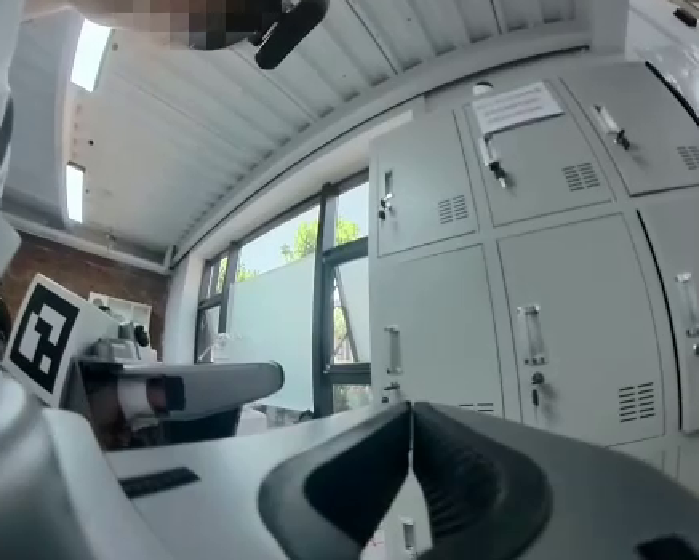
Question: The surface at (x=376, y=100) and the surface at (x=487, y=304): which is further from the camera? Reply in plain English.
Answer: Of the pair the surface at (x=376, y=100) and the surface at (x=487, y=304), the one farther out is the surface at (x=376, y=100).

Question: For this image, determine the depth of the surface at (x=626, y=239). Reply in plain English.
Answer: The distance between the lens and the surface at (x=626, y=239) is 9.6in.

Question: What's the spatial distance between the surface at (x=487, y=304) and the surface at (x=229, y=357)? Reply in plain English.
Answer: The distance of the surface at (x=487, y=304) from the surface at (x=229, y=357) is about 57.1in.

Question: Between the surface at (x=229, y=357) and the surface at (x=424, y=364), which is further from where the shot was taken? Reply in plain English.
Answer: Comparing the surface at (x=229, y=357) and the surface at (x=424, y=364), the more distant object is the surface at (x=229, y=357).

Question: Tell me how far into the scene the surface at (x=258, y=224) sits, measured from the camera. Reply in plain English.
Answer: The range from the camera to the surface at (x=258, y=224) is 107.7in.

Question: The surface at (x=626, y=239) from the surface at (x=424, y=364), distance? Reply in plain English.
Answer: From the surface at (x=626, y=239) to the surface at (x=424, y=364) it is 18.4in.

